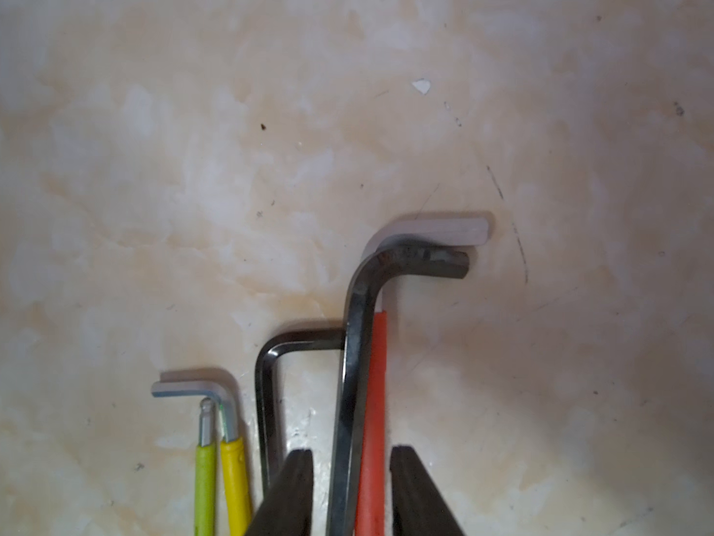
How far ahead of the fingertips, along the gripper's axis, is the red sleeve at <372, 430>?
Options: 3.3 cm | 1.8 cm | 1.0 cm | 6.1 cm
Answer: 3.3 cm
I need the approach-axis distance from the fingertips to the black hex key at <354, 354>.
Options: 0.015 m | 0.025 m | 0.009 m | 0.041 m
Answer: 0.041 m
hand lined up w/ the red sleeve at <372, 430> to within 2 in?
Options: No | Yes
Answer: Yes
